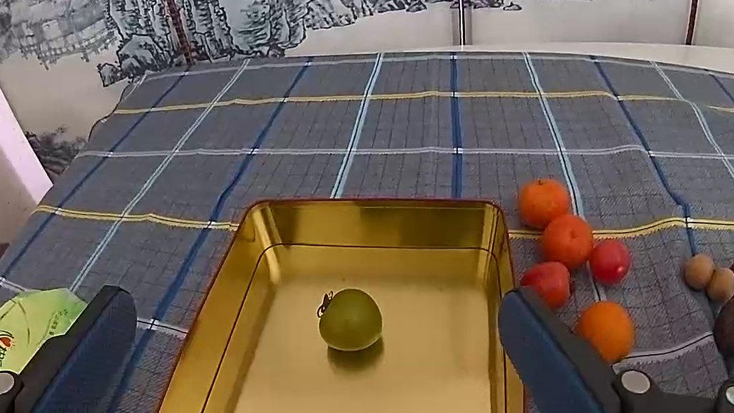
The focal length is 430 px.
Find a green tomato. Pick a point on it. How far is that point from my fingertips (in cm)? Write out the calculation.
Where the fingertips would meet: pixel (315, 277), depth ≈ 13.1 cm
Green tomato: pixel (348, 317), depth ≈ 23.4 cm
Forward = object depth - fingertip depth = 23.4 - 13.1 = 10.3 cm
Right of the fingertips ≈ 1.8 cm
Down from the fingertips ≈ 5.1 cm
Straight-line distance = √(forward² + right² + down²) = √(10.3² + 1.8² + 5.1²) = 11.6 cm
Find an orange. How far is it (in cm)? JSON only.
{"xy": [606, 326], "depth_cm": 18.9}
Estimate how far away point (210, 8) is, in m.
0.691
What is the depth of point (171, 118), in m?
0.550
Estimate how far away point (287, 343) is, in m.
0.259
